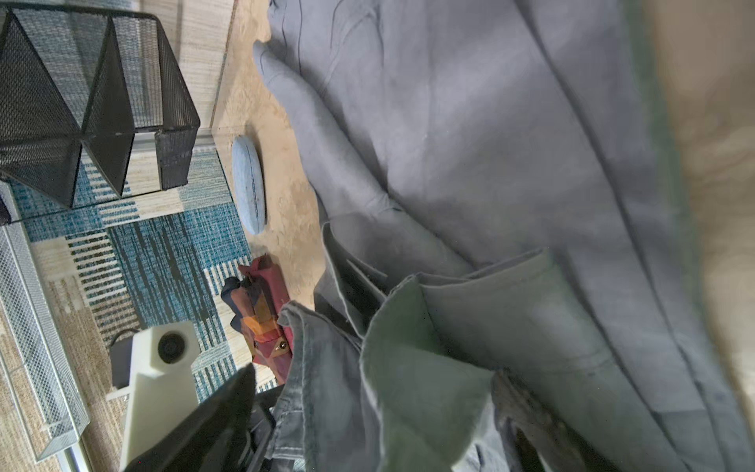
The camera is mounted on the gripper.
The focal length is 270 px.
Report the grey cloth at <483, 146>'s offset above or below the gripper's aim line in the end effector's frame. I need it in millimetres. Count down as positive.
-66
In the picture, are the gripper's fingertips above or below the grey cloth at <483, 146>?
below
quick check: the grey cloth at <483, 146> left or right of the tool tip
right
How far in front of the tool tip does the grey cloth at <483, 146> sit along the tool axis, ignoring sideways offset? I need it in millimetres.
66
